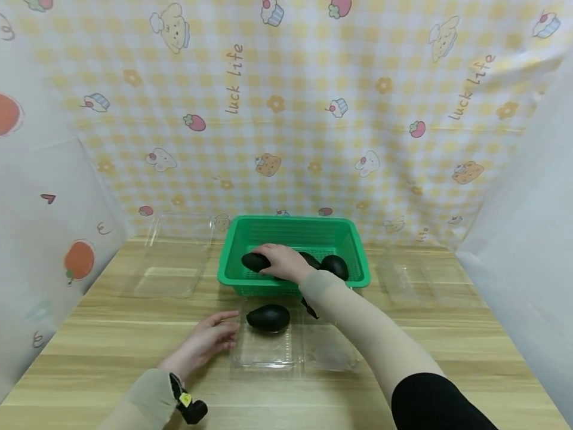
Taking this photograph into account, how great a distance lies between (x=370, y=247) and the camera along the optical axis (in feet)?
2.850

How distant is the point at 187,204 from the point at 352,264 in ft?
1.579

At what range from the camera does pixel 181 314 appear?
63.3cm

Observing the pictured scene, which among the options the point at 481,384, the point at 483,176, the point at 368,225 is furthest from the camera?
the point at 368,225

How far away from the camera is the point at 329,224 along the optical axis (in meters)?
0.800

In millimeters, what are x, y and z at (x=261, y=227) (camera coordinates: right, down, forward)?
(-74, 40, 828)

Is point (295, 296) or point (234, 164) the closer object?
point (295, 296)

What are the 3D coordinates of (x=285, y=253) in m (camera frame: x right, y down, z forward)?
(-0.002, 0.090, 0.588)

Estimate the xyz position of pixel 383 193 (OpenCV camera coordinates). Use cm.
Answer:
(25.8, -6.3, 72.4)

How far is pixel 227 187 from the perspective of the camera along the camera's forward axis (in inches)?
29.08

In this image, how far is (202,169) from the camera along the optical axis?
0.705m

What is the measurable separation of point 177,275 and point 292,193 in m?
0.377

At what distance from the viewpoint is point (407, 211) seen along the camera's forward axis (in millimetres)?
775

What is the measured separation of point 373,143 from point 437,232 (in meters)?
0.390

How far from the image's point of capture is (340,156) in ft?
2.116

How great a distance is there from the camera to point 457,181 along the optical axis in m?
0.679

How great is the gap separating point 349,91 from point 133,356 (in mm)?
717

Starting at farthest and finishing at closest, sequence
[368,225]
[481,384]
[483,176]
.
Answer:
[368,225] → [483,176] → [481,384]

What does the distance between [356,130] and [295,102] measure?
0.491 ft

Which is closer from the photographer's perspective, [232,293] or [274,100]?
[274,100]

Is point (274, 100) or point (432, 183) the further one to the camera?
point (432, 183)

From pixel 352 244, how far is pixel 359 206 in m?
0.120

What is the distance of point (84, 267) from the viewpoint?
700 millimetres
